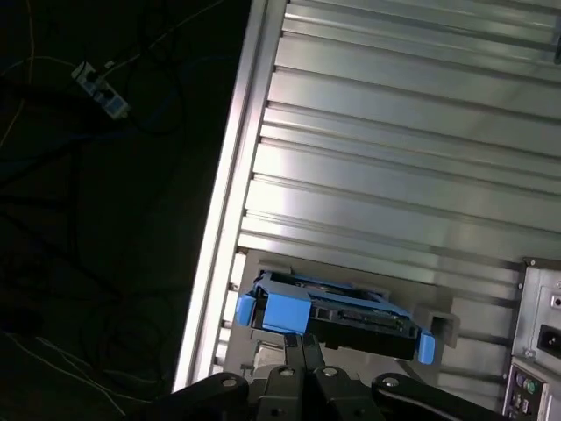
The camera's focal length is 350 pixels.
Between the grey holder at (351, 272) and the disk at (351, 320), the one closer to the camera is the disk.
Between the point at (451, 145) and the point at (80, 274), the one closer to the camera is the point at (451, 145).
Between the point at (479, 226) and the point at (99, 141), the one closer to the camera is the point at (479, 226).
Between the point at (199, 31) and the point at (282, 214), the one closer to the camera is the point at (282, 214).
